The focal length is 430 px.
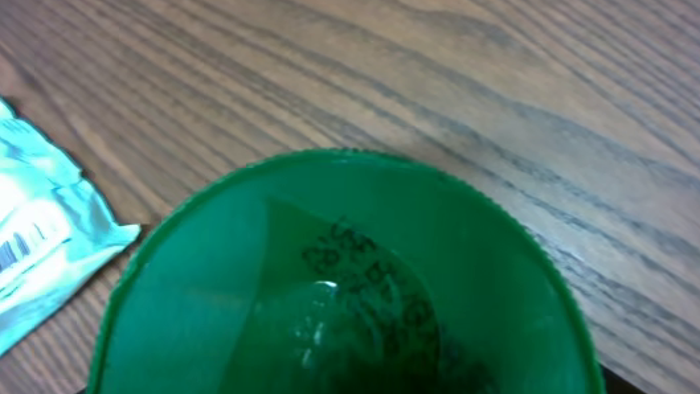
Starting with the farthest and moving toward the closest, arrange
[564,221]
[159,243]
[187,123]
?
1. [187,123]
2. [564,221]
3. [159,243]

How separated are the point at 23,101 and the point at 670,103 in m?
0.226

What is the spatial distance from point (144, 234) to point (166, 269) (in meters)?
0.098

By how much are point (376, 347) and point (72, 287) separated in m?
0.114

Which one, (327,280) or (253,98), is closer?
(327,280)

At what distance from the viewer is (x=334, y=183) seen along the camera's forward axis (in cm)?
6.1

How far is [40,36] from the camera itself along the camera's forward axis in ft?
0.545

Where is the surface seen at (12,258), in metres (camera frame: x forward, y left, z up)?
(0.132, 0.101, -0.018)

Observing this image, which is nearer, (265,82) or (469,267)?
(469,267)

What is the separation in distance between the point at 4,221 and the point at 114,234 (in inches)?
1.17

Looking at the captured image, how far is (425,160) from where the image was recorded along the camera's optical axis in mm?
139

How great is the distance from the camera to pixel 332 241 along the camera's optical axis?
2.58 inches

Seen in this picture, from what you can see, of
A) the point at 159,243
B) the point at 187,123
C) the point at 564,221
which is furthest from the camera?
the point at 187,123

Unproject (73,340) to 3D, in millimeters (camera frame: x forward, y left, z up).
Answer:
(149, 93, -49)

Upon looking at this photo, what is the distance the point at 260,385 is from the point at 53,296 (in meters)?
0.103

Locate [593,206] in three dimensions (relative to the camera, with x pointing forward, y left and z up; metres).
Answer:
(0.130, -0.076, -0.003)

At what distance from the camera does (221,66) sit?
0.505 feet

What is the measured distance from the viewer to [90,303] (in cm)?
15.0

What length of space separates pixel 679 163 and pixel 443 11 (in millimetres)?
90

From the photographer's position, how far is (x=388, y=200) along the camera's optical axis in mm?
61

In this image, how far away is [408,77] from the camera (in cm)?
14.4

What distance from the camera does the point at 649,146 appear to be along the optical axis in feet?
0.427

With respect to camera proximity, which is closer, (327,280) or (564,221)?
(327,280)
